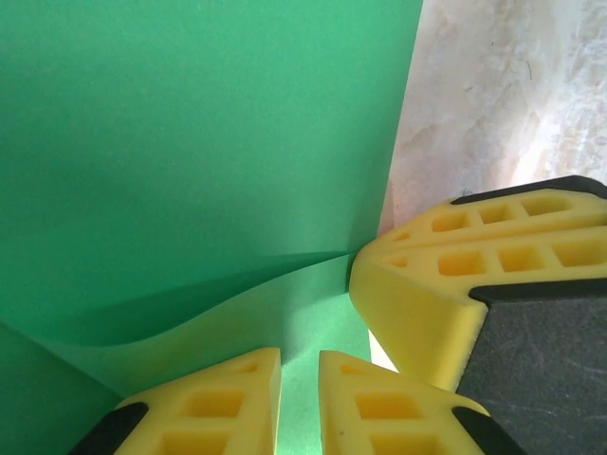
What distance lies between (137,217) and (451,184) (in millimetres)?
115

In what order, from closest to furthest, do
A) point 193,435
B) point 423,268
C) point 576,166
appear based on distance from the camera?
point 193,435, point 423,268, point 576,166

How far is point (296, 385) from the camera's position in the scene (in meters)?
0.104

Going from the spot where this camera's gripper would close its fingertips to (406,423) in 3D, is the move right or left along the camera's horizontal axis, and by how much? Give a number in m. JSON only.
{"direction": "right", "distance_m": 0.017}

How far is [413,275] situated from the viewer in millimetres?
79

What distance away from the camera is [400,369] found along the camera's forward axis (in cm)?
8.5

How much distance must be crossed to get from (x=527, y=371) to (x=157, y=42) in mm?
84

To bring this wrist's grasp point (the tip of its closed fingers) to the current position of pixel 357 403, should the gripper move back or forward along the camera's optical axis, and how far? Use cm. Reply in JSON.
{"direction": "back", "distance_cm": 2.6}

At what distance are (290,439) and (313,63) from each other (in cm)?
10.1

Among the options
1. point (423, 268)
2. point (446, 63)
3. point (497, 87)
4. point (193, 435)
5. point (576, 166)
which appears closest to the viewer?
point (193, 435)

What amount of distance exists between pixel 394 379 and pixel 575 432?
0.115ft

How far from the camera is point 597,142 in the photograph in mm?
307

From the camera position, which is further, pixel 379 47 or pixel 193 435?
pixel 379 47

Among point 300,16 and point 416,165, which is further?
point 416,165

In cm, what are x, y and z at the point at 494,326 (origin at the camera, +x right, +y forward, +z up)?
(3.4, 6.4, -1.7)

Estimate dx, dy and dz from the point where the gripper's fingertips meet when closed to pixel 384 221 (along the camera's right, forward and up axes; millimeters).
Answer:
(26, 20, 37)

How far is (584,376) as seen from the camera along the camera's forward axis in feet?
0.211

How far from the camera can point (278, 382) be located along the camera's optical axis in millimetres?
87

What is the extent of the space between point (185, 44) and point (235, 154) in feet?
0.068

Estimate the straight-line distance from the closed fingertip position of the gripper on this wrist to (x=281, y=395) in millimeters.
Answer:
13

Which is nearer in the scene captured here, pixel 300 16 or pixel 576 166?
pixel 300 16

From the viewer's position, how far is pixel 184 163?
0.065 metres

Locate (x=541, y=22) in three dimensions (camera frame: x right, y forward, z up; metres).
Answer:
(0.105, 0.159, 0.090)

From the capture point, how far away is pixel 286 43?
2.88 inches

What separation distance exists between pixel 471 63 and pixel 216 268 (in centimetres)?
11.2

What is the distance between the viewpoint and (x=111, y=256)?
6.1 centimetres

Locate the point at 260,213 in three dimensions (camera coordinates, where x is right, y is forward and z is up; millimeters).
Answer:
(-8, 80, 4)
